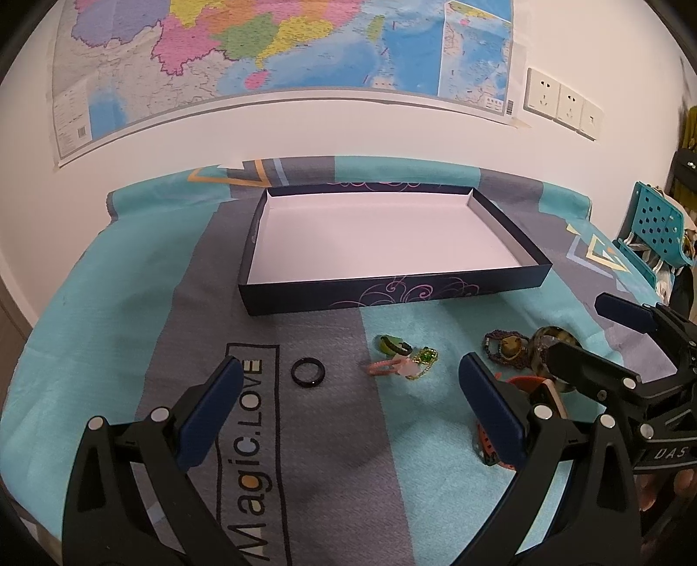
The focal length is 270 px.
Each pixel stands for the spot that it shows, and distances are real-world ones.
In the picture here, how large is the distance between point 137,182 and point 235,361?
1.537 ft

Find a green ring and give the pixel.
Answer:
(391, 345)

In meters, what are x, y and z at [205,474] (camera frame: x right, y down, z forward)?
(-0.083, 0.111, 0.106)

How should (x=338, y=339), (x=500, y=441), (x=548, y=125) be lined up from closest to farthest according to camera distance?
(x=500, y=441) < (x=338, y=339) < (x=548, y=125)

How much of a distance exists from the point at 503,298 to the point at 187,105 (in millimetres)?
501

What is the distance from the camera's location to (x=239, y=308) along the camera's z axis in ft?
0.68

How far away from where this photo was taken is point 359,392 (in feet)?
0.52

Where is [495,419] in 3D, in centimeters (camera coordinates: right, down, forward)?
(4.9, 4.7, 7.2)

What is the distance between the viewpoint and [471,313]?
21.2 centimetres

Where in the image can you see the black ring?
[307, 372]

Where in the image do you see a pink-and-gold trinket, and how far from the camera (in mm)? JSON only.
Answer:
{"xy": [403, 366], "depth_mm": 169}

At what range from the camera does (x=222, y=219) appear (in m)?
0.31

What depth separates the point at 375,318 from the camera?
207 millimetres

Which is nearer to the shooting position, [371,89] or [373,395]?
[373,395]

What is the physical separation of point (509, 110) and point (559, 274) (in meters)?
0.31

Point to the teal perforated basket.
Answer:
[657,228]

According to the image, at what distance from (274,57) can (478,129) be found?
349 millimetres

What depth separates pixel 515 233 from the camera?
278 mm

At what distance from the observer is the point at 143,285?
0.22 m

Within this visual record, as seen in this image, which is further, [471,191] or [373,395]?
[471,191]

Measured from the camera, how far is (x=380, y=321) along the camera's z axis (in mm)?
205
